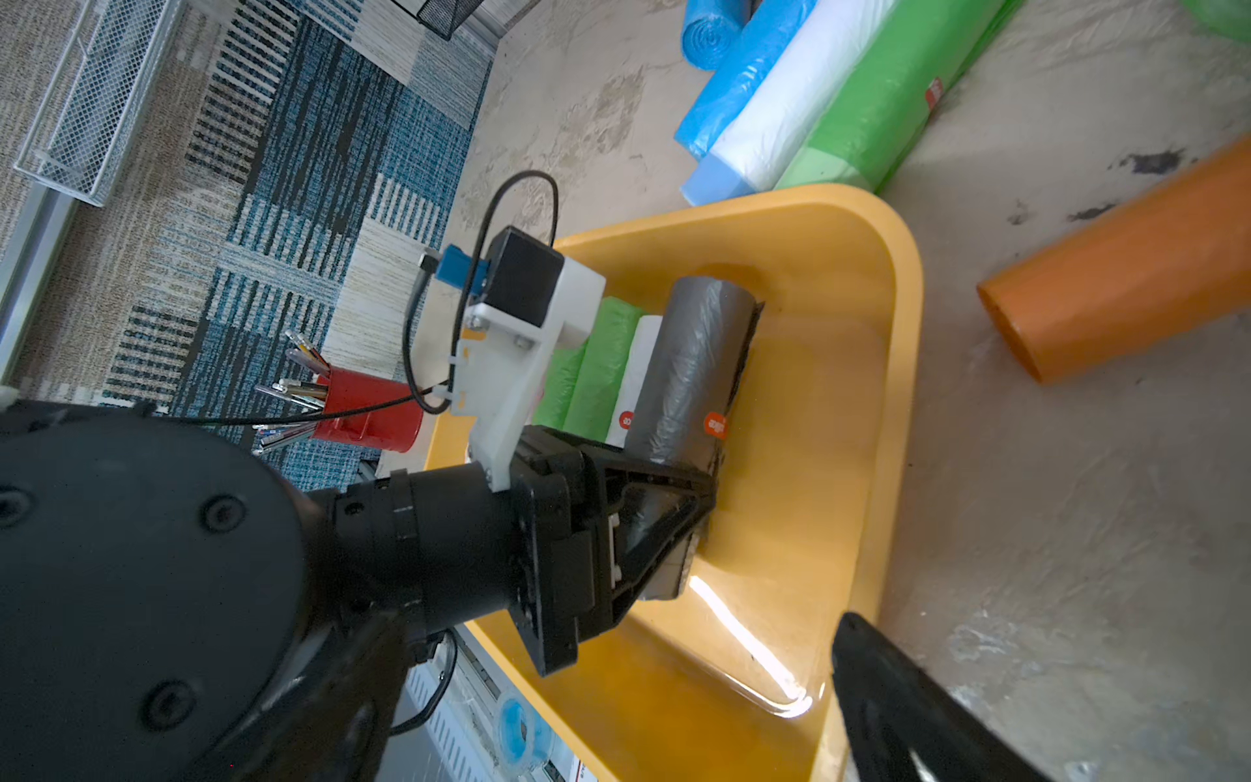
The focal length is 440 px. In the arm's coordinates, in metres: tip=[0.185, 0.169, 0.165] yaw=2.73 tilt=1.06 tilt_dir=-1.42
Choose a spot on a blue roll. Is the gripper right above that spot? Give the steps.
Blue roll: at (727, 104)
Where the gripper would land: (856, 604)
Gap right in the picture ≈ -0.016 m
Gap up in the picture ≈ 0.268 m
Picture right, in the arm's axes = (cos(yaw), sin(yaw)) = (cos(2.73), sin(2.73)) = (-0.916, 0.400)
Picture up, in the arm's axes = (-sin(yaw), cos(yaw)) = (-0.400, -0.916)
Move = gap right × picture right + gap up × picture up = -0.016 × (-0.916, 0.400) + 0.268 × (-0.400, -0.916) = (-0.093, -0.252) m
Target = tip + move = (0.185, 0.169) + (-0.093, -0.252) = (0.092, -0.083) m
Length of the move = √((-0.093)² + (-0.252)²) = 0.269 m
Lined up (within 0.02 m)? 0.269 ≥ 0.02, so no
